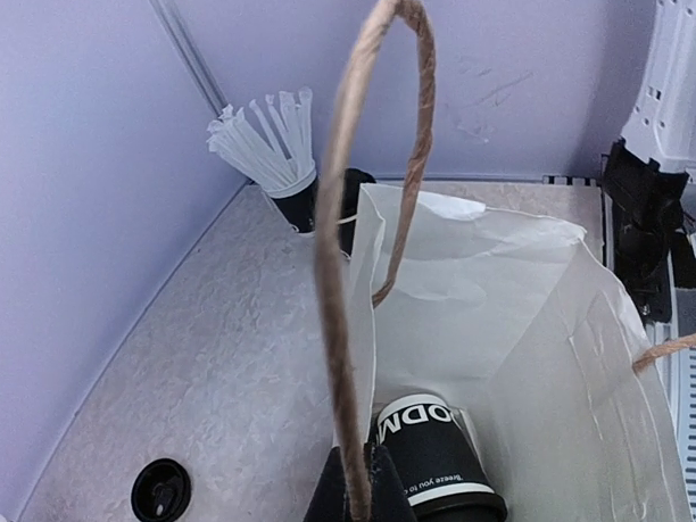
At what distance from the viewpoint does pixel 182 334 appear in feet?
1.950

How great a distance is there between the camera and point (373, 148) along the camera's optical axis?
29.53 inches

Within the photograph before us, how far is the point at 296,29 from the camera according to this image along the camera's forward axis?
1.987 ft

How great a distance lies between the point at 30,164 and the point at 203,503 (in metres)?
0.555

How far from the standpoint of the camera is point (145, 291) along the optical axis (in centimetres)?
70.4

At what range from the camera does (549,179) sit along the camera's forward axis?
582 mm

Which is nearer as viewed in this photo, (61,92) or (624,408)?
(624,408)

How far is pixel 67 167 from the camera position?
0.544 m

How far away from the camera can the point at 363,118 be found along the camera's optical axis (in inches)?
27.84

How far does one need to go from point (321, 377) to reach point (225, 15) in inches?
25.46

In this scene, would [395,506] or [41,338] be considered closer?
[395,506]

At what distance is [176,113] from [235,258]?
33.2cm

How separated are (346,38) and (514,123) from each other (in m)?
0.306

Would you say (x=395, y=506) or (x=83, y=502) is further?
(x=83, y=502)

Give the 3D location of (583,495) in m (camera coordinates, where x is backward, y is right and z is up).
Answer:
(-0.166, 0.128, -0.127)

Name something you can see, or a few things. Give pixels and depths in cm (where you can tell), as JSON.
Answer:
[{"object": "loose black lid", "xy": [160, 490], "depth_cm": 40.3}, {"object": "white paper bag", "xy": [489, 287]}, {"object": "coffee cup", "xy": [433, 452], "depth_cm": 24.9}]

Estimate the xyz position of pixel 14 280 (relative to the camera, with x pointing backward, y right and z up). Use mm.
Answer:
(-478, -524, -29)

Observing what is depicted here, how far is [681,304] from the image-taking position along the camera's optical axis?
337 mm
